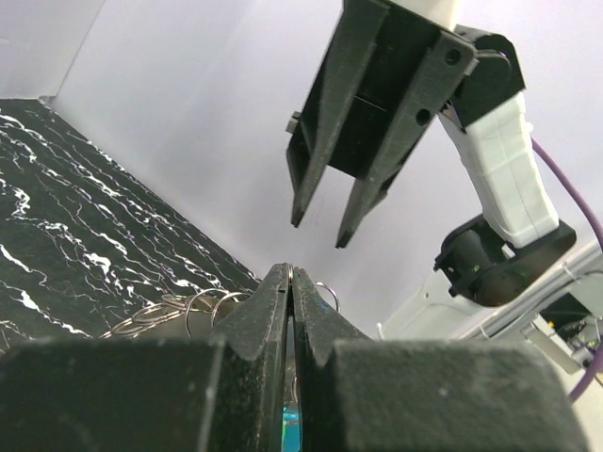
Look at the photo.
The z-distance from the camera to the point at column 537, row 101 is 64.4 centimetres.
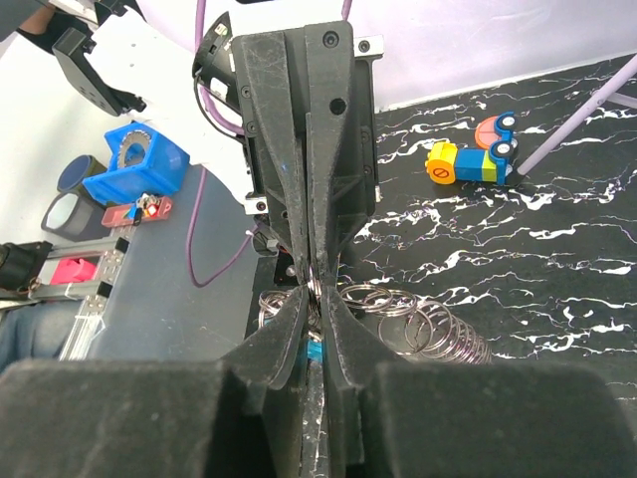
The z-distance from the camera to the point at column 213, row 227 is 79.8 centimetres.
